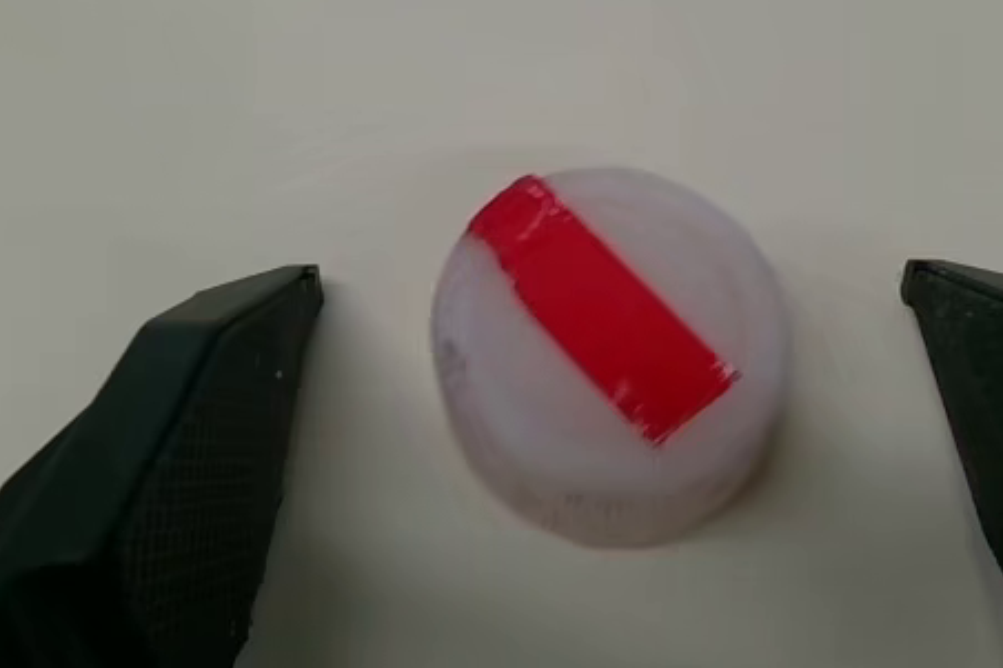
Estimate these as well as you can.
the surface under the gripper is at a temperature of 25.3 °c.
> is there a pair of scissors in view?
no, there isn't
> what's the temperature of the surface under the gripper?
25.3 °c
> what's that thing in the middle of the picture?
it's a round, whitish cap-like object with a strip of red tape on it.
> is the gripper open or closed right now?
it's open
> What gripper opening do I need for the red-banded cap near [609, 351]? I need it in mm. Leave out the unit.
36
